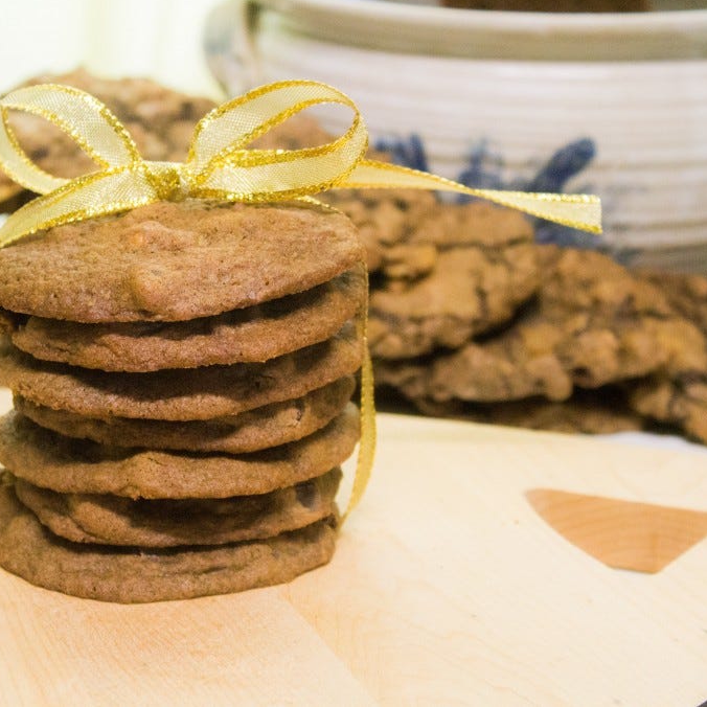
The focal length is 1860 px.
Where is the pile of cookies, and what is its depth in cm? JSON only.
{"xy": [172, 396], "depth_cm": 35.3}
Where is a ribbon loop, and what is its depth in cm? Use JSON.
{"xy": [61, 115], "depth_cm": 38.9}
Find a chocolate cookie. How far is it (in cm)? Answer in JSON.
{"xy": [170, 260], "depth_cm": 35.2}
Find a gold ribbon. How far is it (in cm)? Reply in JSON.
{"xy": [179, 182], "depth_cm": 38.4}
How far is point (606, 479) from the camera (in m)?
0.424
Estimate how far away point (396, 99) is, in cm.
48.8
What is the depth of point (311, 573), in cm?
38.0
